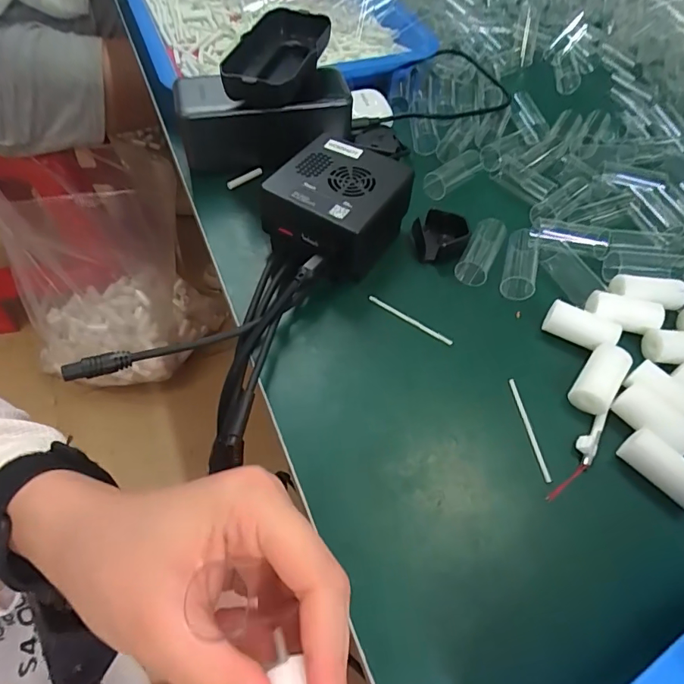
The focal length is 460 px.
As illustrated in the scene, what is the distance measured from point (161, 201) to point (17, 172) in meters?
0.239

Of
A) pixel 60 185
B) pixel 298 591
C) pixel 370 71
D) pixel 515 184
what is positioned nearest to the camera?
pixel 298 591

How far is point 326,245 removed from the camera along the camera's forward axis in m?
0.287

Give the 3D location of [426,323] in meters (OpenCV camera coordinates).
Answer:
(0.053, -0.012, 0.288)

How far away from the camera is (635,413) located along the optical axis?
250 millimetres

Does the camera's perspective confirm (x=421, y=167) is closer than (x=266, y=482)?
No

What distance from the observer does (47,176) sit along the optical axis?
81.0cm

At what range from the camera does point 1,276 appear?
948 millimetres

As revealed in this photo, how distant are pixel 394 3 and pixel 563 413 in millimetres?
458

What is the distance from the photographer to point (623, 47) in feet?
1.555

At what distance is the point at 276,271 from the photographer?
29.6 cm

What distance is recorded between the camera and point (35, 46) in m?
0.660

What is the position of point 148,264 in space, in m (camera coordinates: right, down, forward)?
(-0.418, -0.167, 0.982)

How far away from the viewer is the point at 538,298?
0.999 feet

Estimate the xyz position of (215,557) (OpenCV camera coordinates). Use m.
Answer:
(-0.042, 0.072, 0.152)

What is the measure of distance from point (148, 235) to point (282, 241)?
31.43 inches

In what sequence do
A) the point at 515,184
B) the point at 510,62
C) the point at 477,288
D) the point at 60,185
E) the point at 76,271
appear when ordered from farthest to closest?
1. the point at 76,271
2. the point at 60,185
3. the point at 510,62
4. the point at 515,184
5. the point at 477,288

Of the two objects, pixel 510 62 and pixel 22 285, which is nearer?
pixel 510 62

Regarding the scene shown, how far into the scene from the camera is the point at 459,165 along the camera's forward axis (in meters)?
0.364

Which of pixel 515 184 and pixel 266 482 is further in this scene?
pixel 515 184

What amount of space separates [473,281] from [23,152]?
0.768m

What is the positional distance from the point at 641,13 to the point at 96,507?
653 mm

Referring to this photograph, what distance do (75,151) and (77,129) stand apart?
0.061 meters
